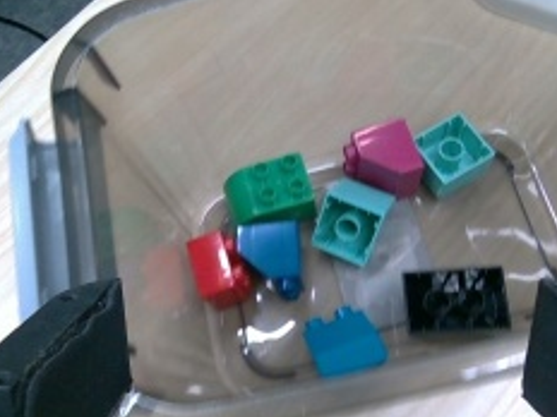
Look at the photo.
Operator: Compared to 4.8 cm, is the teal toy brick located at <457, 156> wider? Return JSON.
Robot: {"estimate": false}
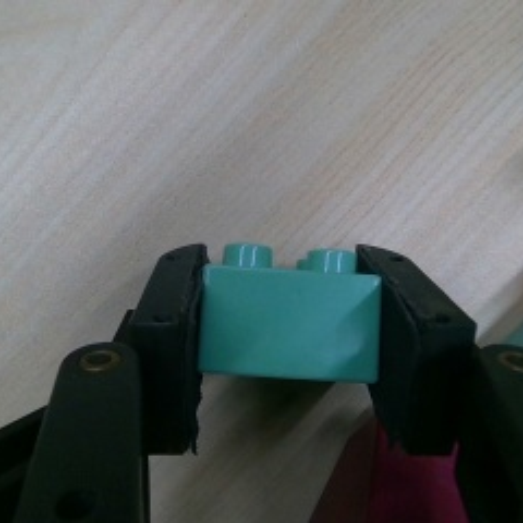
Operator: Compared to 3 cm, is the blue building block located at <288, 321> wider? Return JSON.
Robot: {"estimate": false}
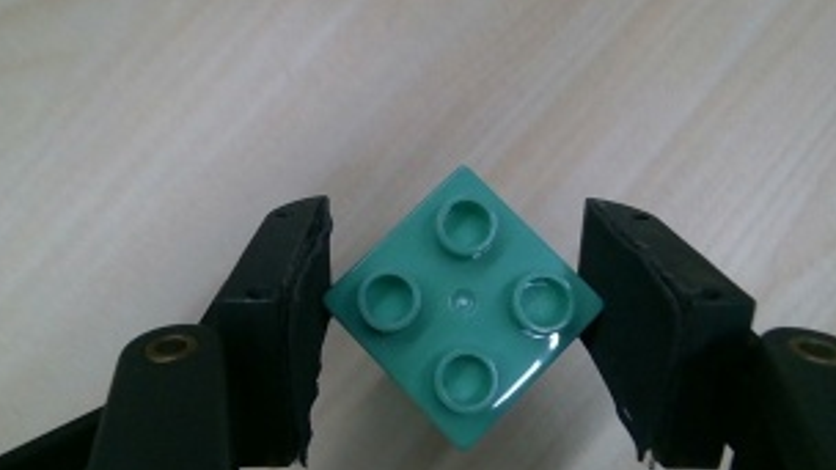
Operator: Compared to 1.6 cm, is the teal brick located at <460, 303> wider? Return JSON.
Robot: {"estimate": true}
